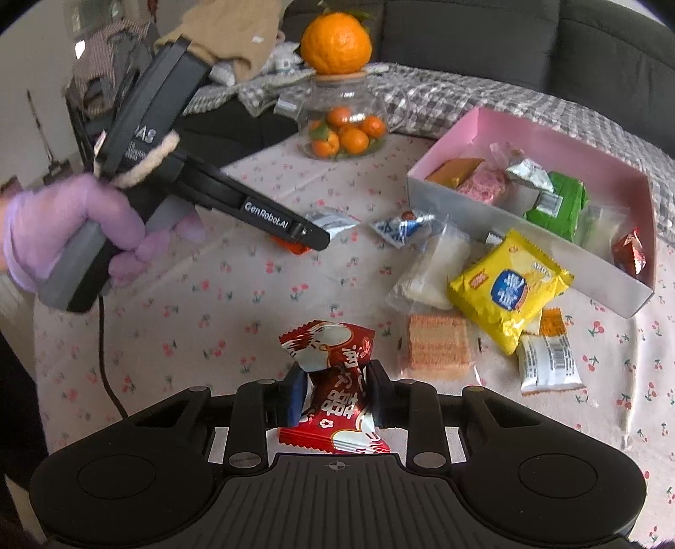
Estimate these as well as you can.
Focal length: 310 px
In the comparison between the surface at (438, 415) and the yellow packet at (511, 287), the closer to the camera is the surface at (438, 415).
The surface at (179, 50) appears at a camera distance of 109 mm.
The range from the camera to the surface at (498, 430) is 62 mm.
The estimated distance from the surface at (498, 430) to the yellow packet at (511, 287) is 148 mm.
